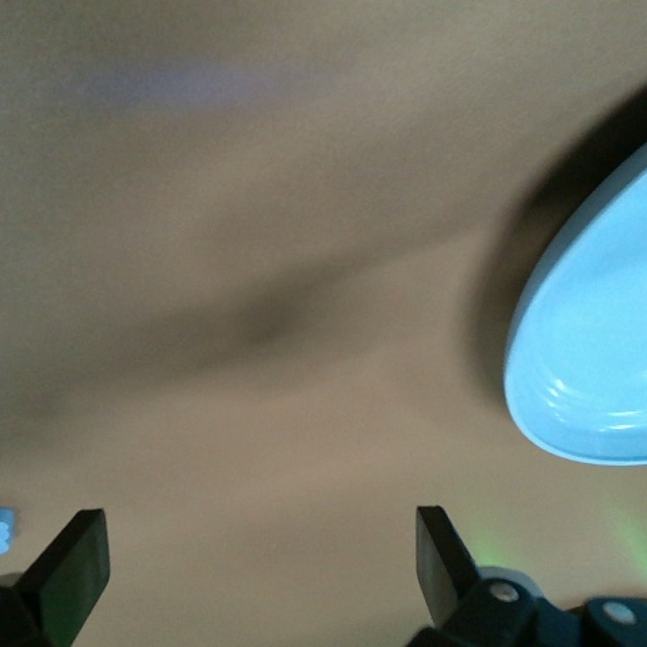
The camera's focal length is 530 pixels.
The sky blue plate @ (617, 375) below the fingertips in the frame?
no
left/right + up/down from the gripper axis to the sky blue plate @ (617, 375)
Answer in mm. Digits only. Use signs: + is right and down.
[155, -28]
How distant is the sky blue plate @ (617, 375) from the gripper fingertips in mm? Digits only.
174
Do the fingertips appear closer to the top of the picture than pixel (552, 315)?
no
